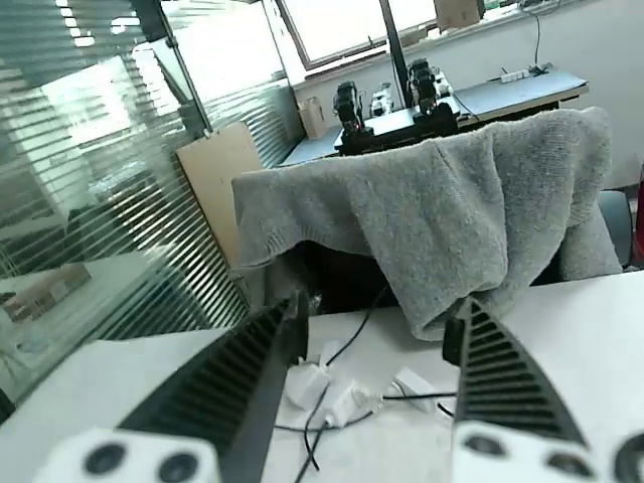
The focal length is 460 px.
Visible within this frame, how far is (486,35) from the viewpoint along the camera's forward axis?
1.776 meters

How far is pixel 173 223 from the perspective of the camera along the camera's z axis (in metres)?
1.080

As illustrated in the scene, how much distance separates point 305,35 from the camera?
196.2cm

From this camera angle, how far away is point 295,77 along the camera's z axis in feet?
6.118

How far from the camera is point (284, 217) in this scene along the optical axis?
60.0 cm

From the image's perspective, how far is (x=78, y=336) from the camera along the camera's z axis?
0.828 metres

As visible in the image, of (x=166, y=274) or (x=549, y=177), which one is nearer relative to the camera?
(x=549, y=177)

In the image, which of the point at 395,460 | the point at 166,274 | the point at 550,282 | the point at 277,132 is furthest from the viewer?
the point at 277,132

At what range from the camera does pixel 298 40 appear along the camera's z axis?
1936 mm

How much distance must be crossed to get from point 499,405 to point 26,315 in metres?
0.857

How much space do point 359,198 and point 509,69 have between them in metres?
1.590

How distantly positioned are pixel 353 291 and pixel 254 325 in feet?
1.912

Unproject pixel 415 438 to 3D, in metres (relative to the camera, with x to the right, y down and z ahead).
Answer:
(0.096, 0.198, 0.446)

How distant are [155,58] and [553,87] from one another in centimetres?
111.0

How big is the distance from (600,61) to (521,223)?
164.1 centimetres

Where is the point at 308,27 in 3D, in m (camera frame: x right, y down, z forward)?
(-0.036, -0.881, 1.947)

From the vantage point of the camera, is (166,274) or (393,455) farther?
(166,274)

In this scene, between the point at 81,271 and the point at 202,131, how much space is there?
0.540 meters

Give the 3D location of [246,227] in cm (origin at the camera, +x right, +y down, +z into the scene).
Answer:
(-9.7, -1.0, 62.6)

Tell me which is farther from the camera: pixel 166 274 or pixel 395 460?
pixel 166 274

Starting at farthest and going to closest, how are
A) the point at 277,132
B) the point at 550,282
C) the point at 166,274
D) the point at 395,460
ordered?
the point at 277,132
the point at 166,274
the point at 550,282
the point at 395,460

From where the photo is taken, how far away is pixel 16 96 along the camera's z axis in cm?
80.0

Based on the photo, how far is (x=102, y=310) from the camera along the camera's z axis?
0.873m
